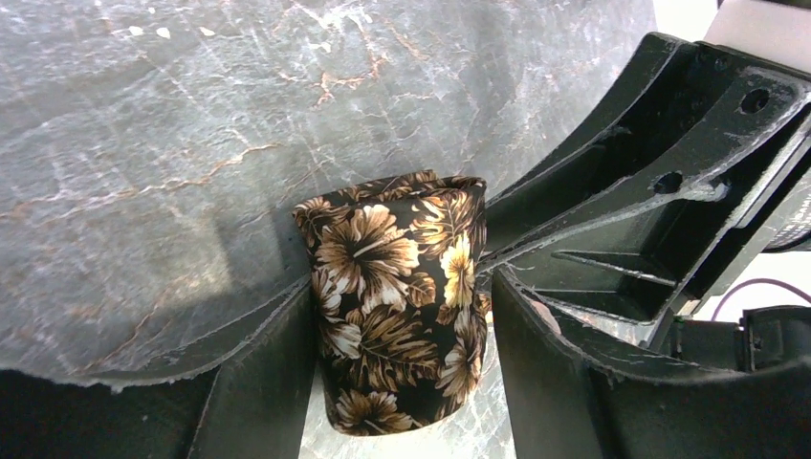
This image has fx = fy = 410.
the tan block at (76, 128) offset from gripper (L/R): tan block not found
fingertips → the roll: 34 mm
